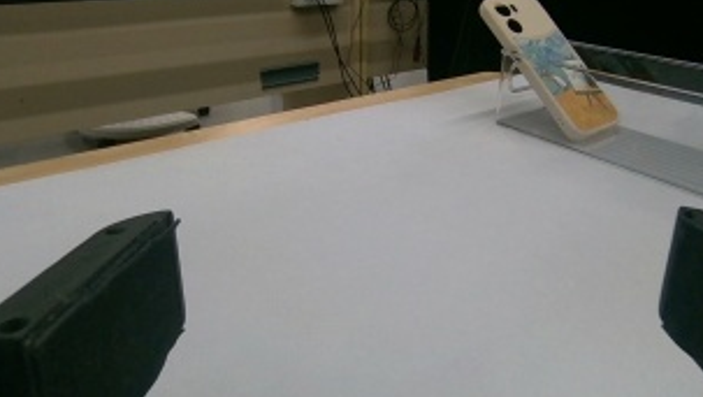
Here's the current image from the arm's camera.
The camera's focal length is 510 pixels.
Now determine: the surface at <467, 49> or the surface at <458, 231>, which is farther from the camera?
The surface at <467, 49>
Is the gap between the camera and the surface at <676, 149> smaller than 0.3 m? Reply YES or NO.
NO
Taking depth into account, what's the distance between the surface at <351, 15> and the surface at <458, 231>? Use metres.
Roughly 1.506 m
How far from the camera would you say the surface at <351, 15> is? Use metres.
Roughly 1.688 m
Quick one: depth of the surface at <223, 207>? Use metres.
Roughly 0.355 m
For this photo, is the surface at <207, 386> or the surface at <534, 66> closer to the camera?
The surface at <207, 386>
